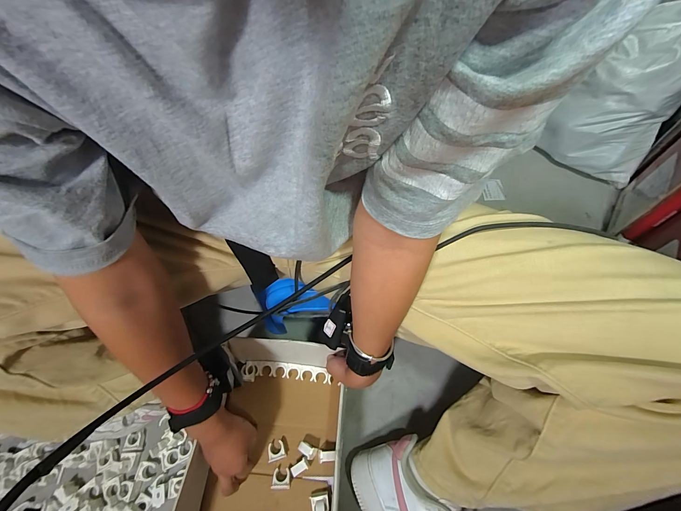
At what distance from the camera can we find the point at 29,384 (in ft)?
1.080

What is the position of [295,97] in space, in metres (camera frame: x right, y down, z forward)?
(-0.024, -0.085, 0.160)

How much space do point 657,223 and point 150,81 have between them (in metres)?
0.784

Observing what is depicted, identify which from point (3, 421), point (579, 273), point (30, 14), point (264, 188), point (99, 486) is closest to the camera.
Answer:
point (30, 14)

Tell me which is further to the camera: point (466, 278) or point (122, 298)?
point (466, 278)

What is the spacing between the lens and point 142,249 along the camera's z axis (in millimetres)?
260

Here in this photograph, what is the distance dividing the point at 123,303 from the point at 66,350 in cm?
18.2

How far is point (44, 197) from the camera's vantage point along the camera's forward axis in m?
0.173

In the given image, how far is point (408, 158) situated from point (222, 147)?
0.116m

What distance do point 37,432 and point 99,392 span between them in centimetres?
6.6

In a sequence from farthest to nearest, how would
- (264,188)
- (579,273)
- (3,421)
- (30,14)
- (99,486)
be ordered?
(99,486) → (3,421) → (579,273) → (264,188) → (30,14)

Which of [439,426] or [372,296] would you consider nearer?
[372,296]

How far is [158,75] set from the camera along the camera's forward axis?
15.4 cm

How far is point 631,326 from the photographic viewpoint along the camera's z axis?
0.790ft

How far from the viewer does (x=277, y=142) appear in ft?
0.611

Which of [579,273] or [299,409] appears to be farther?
[299,409]

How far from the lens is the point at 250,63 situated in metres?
0.152

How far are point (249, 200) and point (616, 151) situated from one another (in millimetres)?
885

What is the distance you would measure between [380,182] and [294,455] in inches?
19.66

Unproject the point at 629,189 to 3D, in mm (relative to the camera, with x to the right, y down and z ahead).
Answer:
(680, -156, 700)

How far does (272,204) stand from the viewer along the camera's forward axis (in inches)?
8.87

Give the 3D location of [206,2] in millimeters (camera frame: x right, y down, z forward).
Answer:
(-53, -100, 118)

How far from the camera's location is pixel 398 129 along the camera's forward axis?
165 mm
